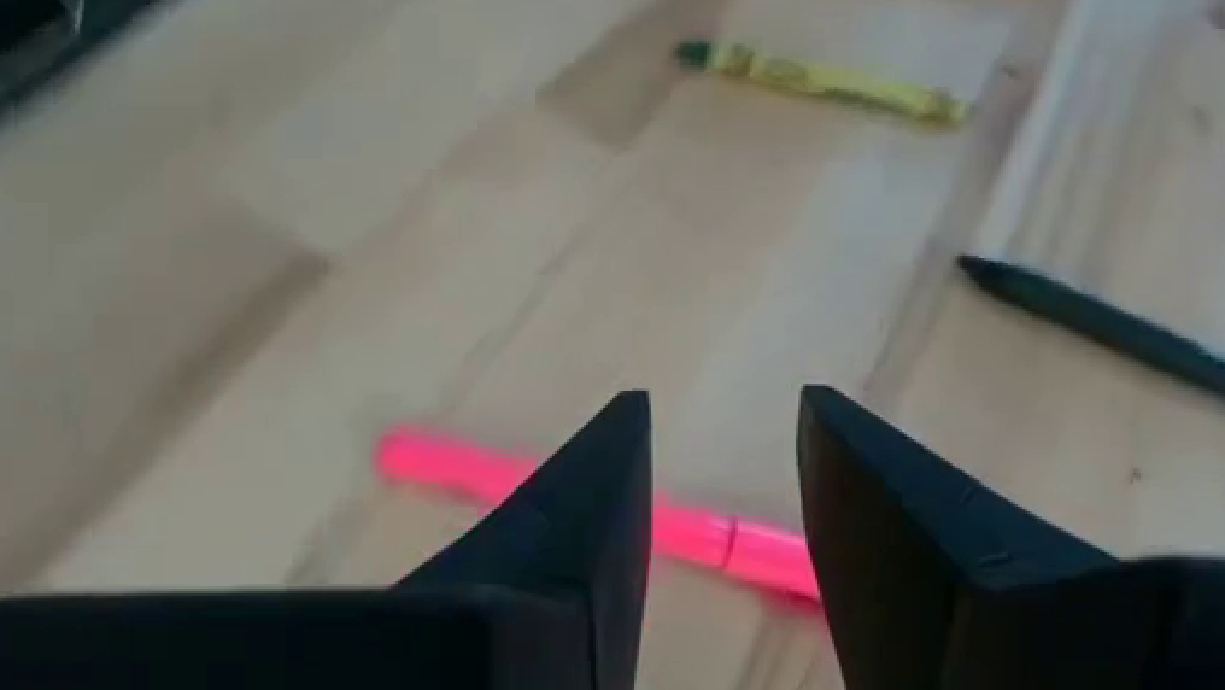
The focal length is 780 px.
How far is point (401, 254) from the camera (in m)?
0.193
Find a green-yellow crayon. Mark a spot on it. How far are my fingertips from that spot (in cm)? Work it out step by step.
Where the fingertips would meet: at (720, 424), depth ≈ 10.9 cm
Green-yellow crayon: at (816, 80), depth ≈ 23.0 cm
Ahead = object depth − fingertip depth = 23.0 − 10.9 = 12.1 cm
Right of the fingertips ≈ 4.0 cm
Down from the fingertips ≈ -8.1 cm
Total distance = √(ahead² + right² + down²) = √(12.1² + 4.0² + (-8.1)²) = 15.1 cm
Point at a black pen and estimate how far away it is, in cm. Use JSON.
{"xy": [1026, 288], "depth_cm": 20.4}
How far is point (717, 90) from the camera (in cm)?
23.2
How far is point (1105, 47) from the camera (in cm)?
26.4
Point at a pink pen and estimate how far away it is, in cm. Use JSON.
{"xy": [753, 551], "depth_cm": 16.8}
